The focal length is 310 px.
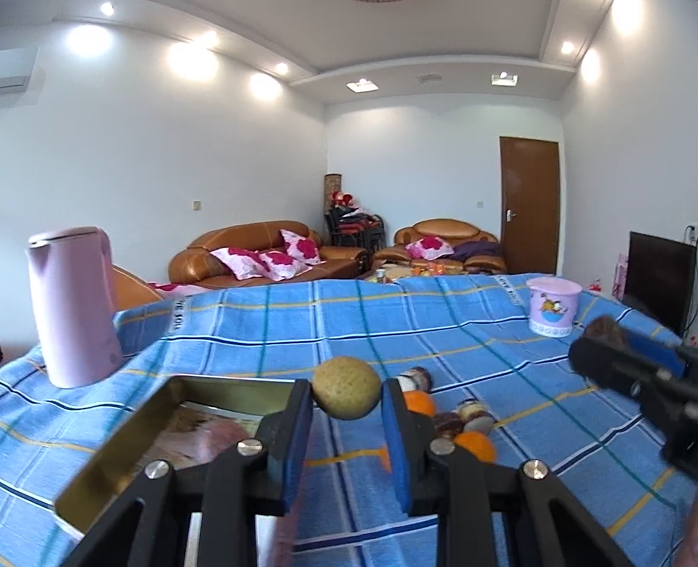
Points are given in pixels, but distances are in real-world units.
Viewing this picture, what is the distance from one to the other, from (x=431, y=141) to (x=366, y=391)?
4.614 meters

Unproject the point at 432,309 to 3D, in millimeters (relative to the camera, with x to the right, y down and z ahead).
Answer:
(143, 44, 519)

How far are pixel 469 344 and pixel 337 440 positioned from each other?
0.261 meters

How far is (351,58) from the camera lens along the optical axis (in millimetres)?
3163

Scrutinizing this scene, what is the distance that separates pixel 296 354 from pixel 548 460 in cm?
33.4

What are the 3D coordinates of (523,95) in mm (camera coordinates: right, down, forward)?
(2504, -2789, 3377)

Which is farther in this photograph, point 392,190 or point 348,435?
point 392,190

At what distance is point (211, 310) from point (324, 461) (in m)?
0.336

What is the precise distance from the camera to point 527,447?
0.213m

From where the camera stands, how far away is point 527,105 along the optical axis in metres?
3.395

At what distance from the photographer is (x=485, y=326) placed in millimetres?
480

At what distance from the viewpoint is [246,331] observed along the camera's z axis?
0.449 meters

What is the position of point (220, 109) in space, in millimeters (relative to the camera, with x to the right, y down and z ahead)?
(-1312, -1828, 2661)

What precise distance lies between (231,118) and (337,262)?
198.7 centimetres

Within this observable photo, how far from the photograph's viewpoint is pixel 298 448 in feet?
0.268

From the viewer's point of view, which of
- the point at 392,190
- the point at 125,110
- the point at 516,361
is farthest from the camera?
the point at 392,190

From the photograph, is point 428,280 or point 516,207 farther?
point 516,207

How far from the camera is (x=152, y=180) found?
2116 mm

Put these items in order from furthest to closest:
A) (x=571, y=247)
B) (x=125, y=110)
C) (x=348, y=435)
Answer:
(x=571, y=247)
(x=125, y=110)
(x=348, y=435)

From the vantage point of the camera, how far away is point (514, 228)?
3.840m

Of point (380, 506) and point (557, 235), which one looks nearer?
point (380, 506)

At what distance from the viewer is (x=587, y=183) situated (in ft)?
9.315

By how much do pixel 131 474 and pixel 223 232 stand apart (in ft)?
8.933
